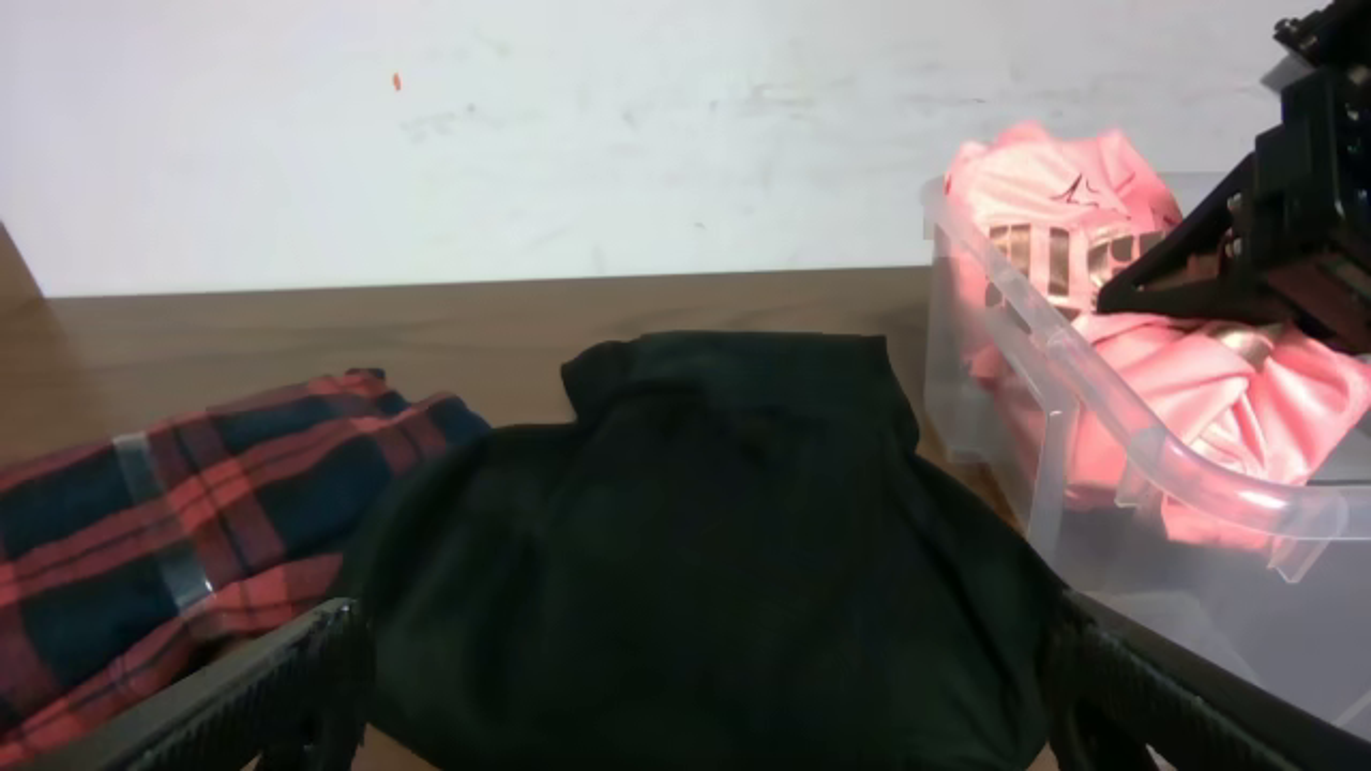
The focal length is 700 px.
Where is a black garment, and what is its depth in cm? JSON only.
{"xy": [682, 581], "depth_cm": 26.9}
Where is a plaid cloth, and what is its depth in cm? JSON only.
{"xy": [178, 523], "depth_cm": 27.6}
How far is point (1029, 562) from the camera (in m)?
0.28
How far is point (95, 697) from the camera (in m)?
0.24
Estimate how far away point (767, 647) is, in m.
0.25
